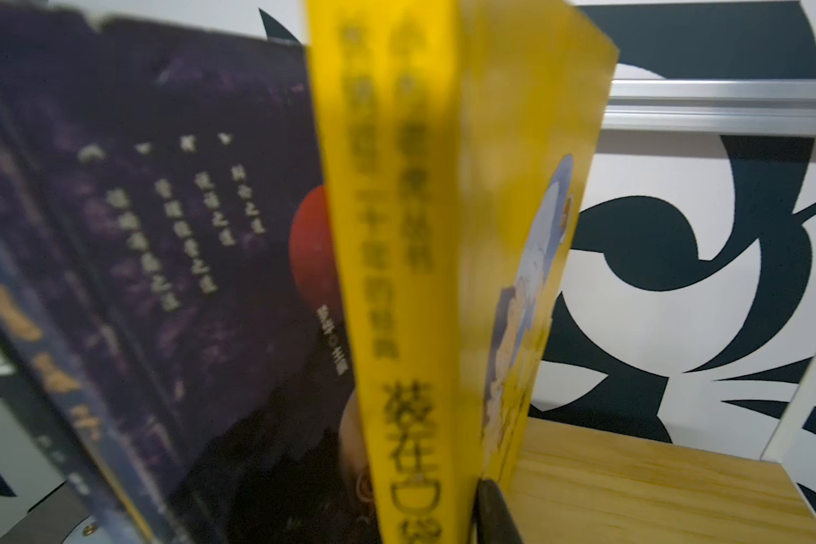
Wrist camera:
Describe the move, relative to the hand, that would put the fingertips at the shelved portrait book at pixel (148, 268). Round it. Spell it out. left by five centimetres, up by six centimetres and back by zero centimetres
